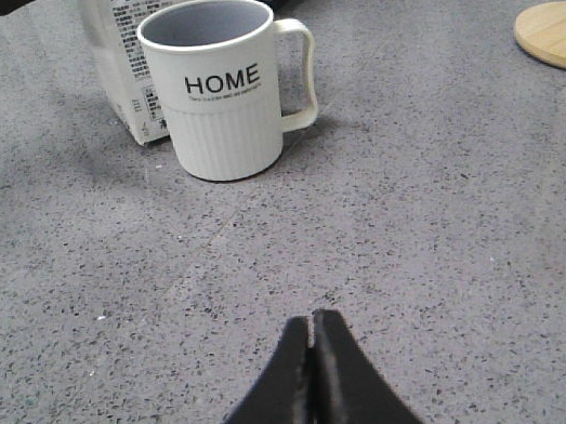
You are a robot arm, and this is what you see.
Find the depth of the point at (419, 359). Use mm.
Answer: 239 mm.
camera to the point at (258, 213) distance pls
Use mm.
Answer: 330 mm.
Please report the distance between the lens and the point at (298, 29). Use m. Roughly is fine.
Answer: 0.31 m.
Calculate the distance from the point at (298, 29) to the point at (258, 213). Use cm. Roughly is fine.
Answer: 11 cm.
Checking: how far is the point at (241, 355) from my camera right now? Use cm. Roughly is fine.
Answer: 25 cm.
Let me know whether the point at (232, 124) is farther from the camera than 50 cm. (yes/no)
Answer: No.
